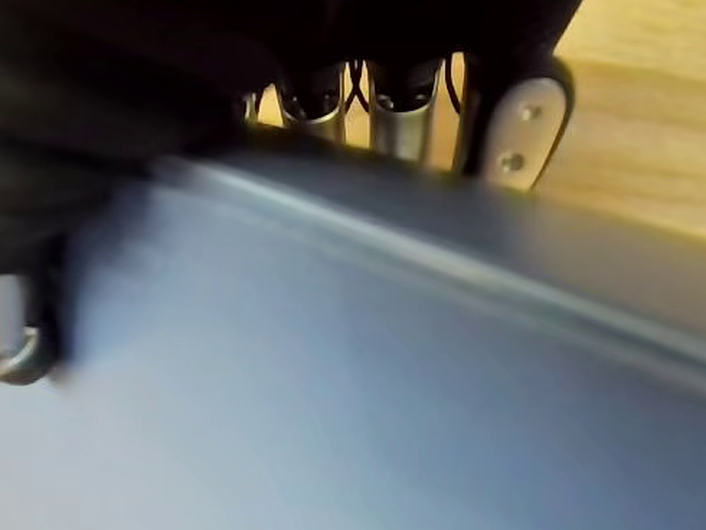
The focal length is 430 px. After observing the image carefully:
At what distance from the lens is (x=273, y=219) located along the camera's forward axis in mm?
63

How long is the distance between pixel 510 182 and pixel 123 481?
104 mm

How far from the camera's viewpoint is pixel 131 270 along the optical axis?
0.077m

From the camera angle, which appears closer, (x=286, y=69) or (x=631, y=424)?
(x=631, y=424)

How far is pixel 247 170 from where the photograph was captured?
6.7 cm

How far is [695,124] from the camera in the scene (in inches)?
5.83

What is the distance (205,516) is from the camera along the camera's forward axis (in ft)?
0.262

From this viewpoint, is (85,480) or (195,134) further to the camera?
(85,480)

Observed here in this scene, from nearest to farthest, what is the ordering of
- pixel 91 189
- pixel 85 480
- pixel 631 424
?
pixel 631 424, pixel 91 189, pixel 85 480

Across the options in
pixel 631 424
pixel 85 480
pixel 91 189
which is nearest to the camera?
pixel 631 424

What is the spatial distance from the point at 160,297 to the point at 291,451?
3.5 centimetres

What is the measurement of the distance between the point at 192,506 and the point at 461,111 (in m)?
0.089

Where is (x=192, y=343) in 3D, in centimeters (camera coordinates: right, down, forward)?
(-2.8, 1.4, 7.4)

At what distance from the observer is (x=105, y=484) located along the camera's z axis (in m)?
0.092

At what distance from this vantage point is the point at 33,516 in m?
0.109

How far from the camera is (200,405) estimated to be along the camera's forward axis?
7.6cm

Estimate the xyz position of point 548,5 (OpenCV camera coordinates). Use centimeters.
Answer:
(2.7, -3.6, 6.5)

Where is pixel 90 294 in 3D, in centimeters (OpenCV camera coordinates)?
(-5.1, 0.6, 8.2)

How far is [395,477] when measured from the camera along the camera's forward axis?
2.42 inches

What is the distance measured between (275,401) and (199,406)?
0.057 feet

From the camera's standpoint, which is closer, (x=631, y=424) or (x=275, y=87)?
(x=631, y=424)

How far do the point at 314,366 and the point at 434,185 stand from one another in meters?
0.034
